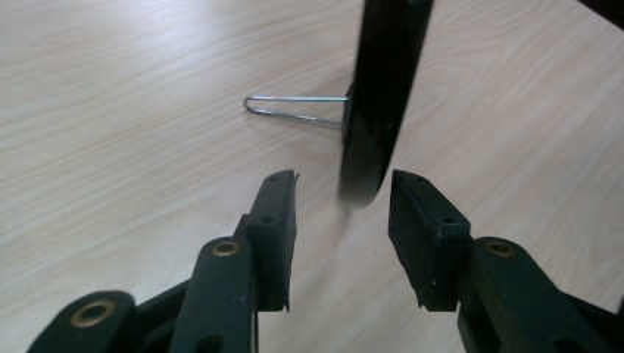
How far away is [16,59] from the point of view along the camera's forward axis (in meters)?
0.206

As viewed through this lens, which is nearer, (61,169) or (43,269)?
(43,269)

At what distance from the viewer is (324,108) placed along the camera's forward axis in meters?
0.236

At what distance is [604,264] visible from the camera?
217 mm

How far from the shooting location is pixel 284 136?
21.8 cm

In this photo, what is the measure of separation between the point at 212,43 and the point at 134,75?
6.3 centimetres

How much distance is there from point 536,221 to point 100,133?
0.964ft

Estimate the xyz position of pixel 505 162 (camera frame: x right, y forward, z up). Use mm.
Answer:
(149, 245, 11)

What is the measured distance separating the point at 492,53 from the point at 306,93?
20.4cm

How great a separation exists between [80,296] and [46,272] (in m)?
0.021

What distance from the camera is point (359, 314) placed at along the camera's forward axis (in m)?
0.171

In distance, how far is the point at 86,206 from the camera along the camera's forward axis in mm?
171

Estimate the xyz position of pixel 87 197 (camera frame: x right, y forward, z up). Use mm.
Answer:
(-123, 173, -11)

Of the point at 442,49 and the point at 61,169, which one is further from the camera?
the point at 442,49

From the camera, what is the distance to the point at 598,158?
268mm

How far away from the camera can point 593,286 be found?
0.678 ft

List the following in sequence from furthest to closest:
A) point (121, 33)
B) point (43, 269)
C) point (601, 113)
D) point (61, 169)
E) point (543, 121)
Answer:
point (601, 113) → point (543, 121) → point (121, 33) → point (61, 169) → point (43, 269)
